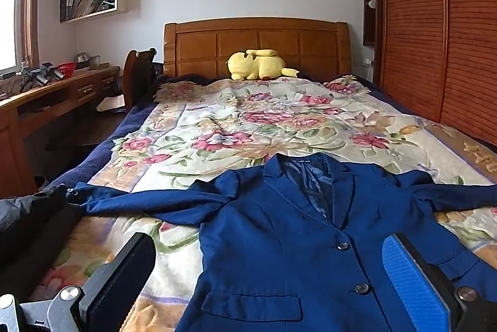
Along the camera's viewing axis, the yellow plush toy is 5.5 ft out.
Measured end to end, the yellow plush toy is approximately 1.2 ft.
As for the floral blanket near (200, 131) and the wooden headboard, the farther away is the wooden headboard.
